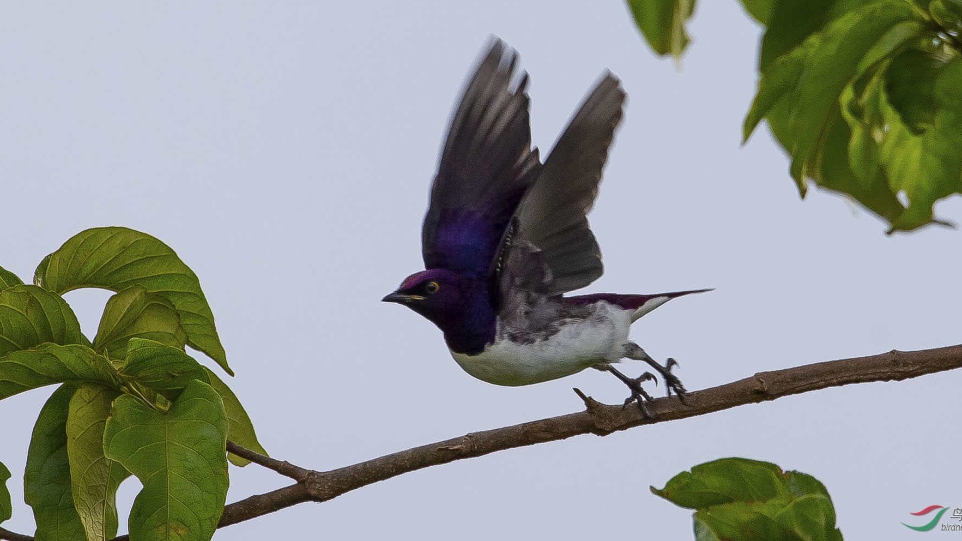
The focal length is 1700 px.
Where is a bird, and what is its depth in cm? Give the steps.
Position in the image: (527, 243)
Opposite edges: (487, 45), (581, 395)
Size in the image = √((581 − 487)² + (395 − 45)²) = 362 px
True size ≈ 19.7 cm
Depth = focal length × true size / size in the image = 1700 × 19.7 / 362 = 92.5 cm
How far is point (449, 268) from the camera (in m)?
0.965
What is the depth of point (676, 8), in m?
0.774
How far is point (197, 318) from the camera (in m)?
0.744
